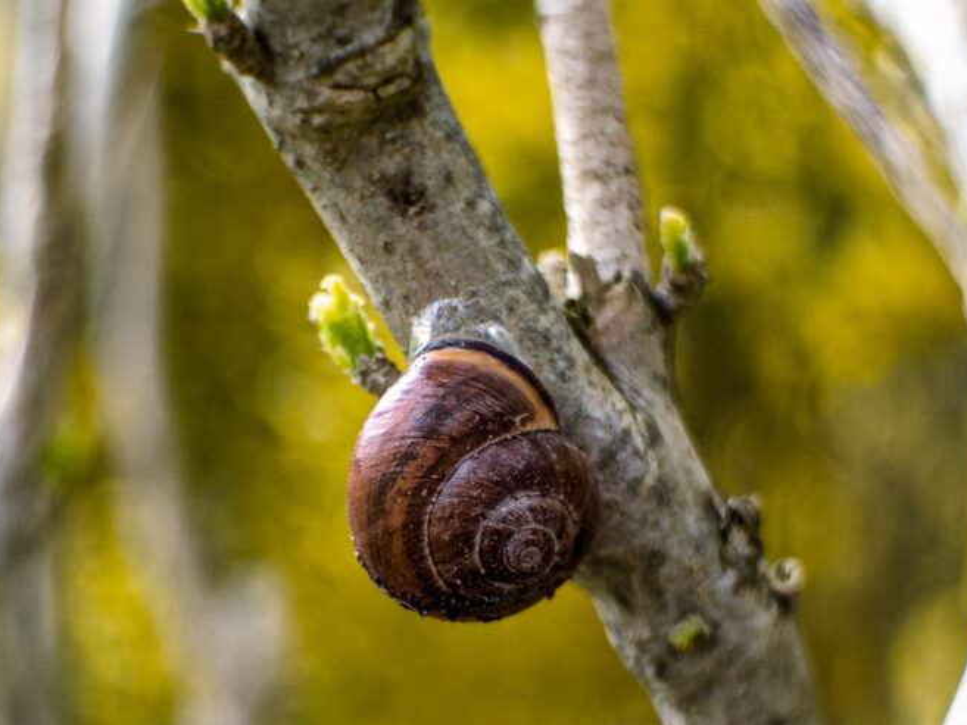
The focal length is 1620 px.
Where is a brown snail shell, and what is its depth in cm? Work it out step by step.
Location: (468, 488)
Edges: (449, 340), (483, 618)
Apparent size = √((483 - 449)² + (618 - 340)²) = 280 px
Actual size ≈ 2.2 cm
Depth = focal length · actual size / apparent size = 1620 · 2.2 / 280 = 12.7 cm
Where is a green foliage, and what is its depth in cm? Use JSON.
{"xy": [342, 322], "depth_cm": 13.4}
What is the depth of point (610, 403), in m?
0.127
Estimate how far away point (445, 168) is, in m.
0.119
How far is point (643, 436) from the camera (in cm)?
12.8
